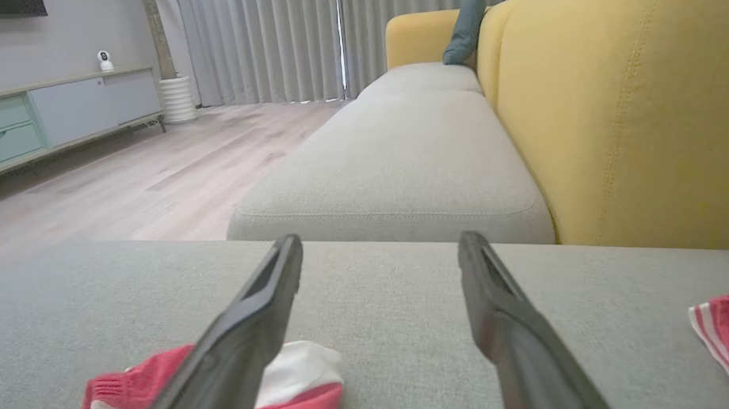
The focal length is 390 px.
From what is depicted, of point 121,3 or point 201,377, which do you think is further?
point 121,3

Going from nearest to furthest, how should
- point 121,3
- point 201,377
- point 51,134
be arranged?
1. point 201,377
2. point 51,134
3. point 121,3

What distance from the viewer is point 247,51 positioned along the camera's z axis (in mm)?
3853

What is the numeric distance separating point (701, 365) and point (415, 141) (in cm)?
66.6

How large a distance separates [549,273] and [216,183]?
1763mm

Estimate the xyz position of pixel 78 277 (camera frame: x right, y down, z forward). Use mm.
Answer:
(-332, 85, 453)

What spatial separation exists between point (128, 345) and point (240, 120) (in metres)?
3.25

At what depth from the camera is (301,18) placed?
3.64 meters

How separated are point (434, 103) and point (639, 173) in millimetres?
864

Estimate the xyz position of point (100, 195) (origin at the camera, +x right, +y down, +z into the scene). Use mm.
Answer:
(-1258, -41, 1877)

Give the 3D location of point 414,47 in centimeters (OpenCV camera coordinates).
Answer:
(34.2, -108.2, 270.2)

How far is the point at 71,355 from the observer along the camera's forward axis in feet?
1.05

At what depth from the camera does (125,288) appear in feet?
1.35

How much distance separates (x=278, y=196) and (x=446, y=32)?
225.4cm

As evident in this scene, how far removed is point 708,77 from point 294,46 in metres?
3.75

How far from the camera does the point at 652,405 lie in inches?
8.79

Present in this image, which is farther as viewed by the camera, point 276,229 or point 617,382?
point 276,229

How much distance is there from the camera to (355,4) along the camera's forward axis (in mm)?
3518

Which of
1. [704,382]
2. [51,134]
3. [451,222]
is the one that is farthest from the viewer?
[51,134]

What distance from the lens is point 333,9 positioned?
11.690 ft

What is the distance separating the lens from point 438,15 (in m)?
2.59

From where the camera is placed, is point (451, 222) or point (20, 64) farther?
point (20, 64)

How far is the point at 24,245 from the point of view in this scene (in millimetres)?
1457
